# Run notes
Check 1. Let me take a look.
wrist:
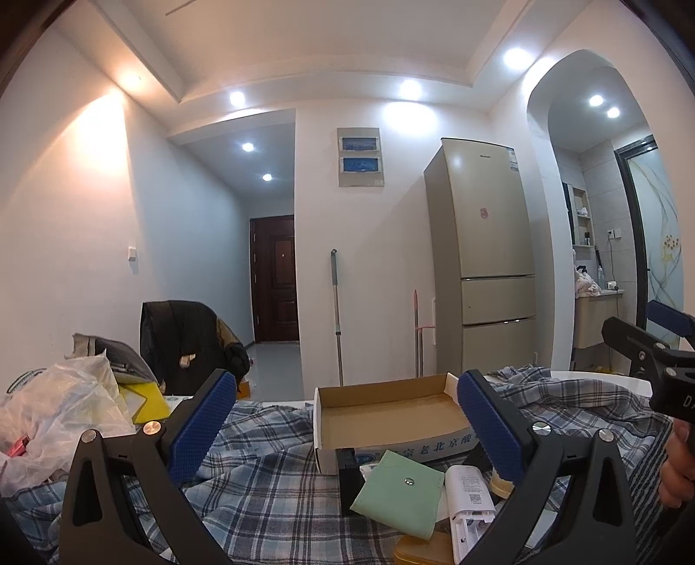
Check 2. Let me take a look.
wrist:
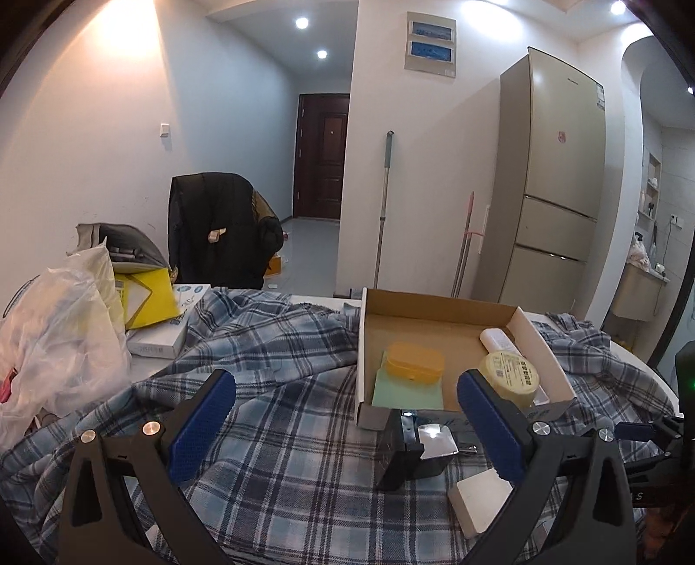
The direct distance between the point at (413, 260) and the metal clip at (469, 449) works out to 5.1 ft.
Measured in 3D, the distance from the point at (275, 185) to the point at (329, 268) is 6.0 ft.
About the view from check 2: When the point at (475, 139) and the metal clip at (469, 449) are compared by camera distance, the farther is the point at (475, 139).
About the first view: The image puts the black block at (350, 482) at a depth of 0.6 ft.
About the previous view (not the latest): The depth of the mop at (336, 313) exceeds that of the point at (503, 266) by 1.5 ft.
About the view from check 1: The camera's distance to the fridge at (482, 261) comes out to 4.2 ft.
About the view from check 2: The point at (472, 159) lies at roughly 4.4 ft from the camera.
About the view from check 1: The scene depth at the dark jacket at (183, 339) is 4.1 ft.
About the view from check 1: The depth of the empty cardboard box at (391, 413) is 1.3 ft.
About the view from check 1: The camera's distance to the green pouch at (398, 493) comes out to 0.6 ft.
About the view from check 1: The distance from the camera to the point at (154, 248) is 5.8 ft.
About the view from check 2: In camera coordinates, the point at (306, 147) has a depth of 12.4 ft.
